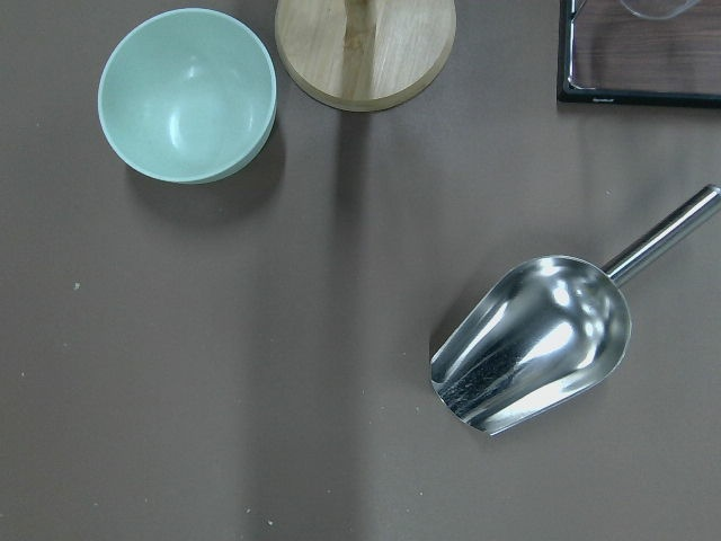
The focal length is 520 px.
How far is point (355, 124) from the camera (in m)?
0.43
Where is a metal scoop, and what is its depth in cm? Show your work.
Pixel: (530, 345)
Edge pixels: (561, 256), (616, 366)
Apparent span = sqrt((616 - 561)^2 + (366 - 256)^2) = 123 px
True span: about 8.4 cm
Depth = focal length * true span / apparent span = 520 * 8.4 / 123 = 35.5 cm
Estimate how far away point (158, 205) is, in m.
0.43
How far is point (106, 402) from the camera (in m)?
0.42
